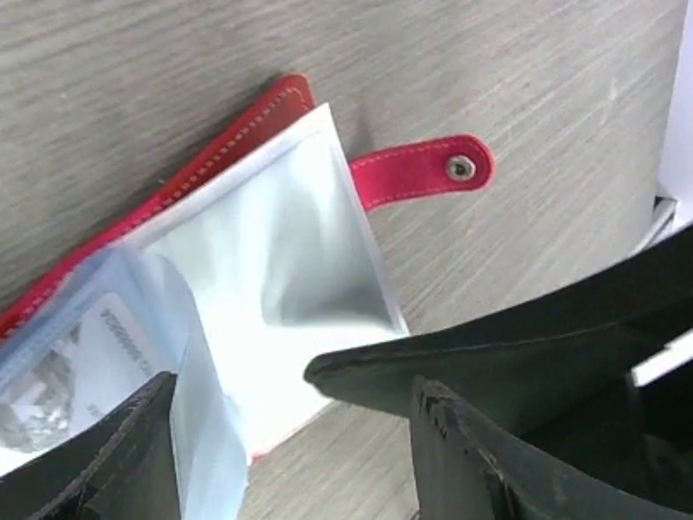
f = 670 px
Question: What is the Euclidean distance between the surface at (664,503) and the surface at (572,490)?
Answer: approximately 9.6 cm

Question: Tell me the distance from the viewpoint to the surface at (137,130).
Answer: approximately 16.1 cm

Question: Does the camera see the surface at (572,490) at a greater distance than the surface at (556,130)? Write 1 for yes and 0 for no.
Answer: 0

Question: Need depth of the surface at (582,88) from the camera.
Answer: approximately 36.9 cm

